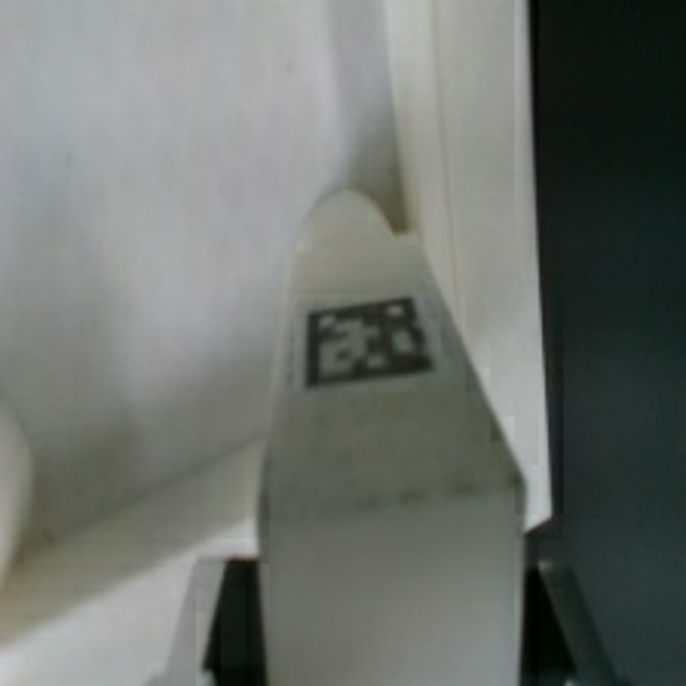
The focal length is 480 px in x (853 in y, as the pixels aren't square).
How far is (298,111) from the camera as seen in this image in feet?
0.442

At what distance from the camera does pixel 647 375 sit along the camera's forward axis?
161mm

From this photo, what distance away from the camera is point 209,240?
0.457 feet

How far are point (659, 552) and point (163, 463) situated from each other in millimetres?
173

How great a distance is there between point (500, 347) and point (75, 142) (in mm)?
117

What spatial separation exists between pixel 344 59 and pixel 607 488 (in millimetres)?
122

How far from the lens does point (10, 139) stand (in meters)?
0.129

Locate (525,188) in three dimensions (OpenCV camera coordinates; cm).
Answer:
(4.3, -2.0, 11.7)

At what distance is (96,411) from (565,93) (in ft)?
0.486

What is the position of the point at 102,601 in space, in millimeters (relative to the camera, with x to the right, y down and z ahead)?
(-65, 39, 129)

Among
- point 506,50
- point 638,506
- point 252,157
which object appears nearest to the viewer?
point 506,50

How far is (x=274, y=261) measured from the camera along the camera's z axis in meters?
0.142

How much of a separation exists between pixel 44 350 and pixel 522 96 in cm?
13.6

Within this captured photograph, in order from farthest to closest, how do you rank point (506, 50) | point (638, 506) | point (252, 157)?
point (638, 506), point (252, 157), point (506, 50)

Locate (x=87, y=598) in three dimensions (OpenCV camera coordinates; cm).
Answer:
(-6.9, 3.9, 12.9)

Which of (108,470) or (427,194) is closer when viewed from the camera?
(427,194)

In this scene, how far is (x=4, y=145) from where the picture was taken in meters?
0.129

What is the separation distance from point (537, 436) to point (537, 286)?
2.4 cm

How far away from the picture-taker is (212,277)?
141 millimetres

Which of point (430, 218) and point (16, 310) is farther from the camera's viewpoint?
point (16, 310)

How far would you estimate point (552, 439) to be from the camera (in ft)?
0.534

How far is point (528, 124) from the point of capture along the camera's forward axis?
114 mm
